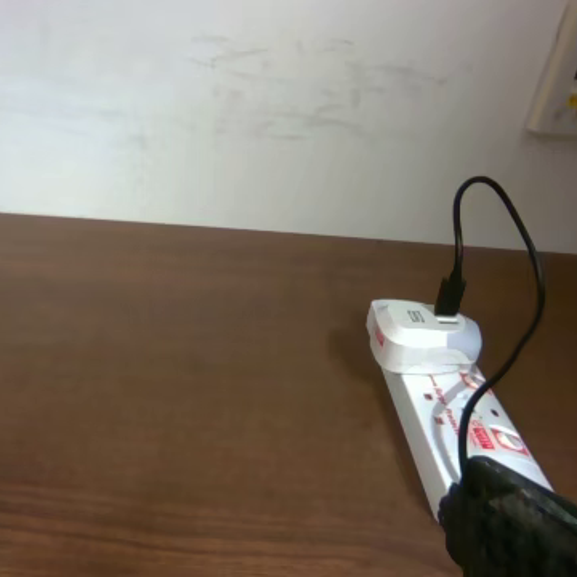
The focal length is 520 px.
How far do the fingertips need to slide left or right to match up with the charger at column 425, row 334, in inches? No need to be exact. 6 in to the right
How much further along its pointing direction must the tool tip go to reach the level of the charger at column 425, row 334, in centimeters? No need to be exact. approximately 23 cm
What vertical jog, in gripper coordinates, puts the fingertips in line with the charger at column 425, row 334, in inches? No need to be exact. 4 in down
